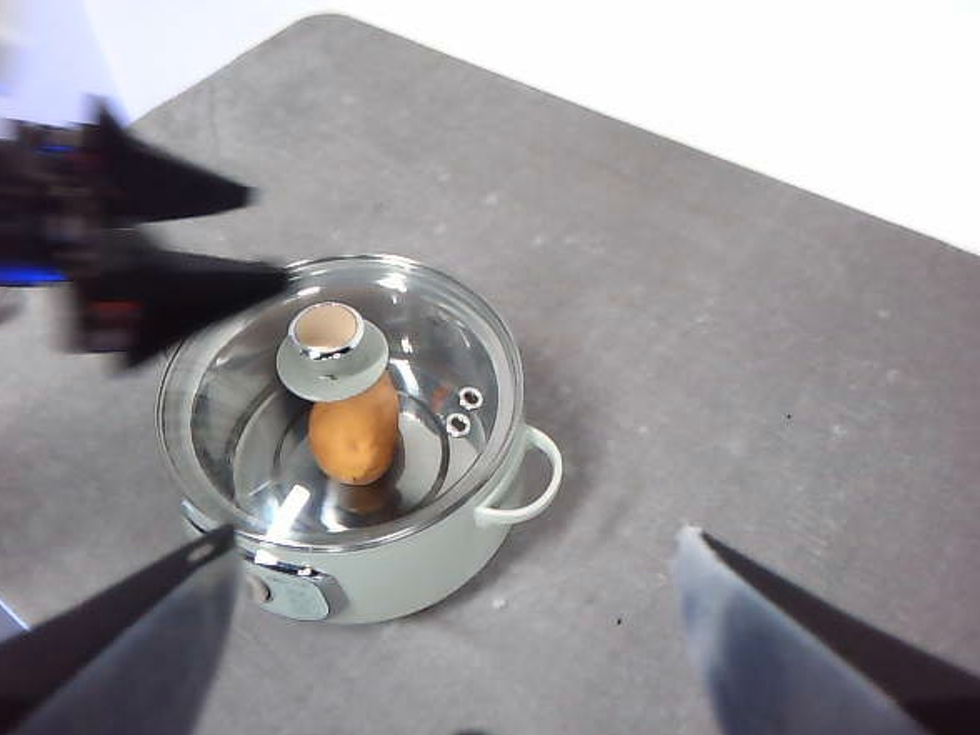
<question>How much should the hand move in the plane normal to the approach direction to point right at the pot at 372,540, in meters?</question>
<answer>Move the gripper 0.050 m left and 0.161 m down.</answer>
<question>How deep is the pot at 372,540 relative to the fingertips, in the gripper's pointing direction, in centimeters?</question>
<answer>Estimated 25.9 cm.</answer>
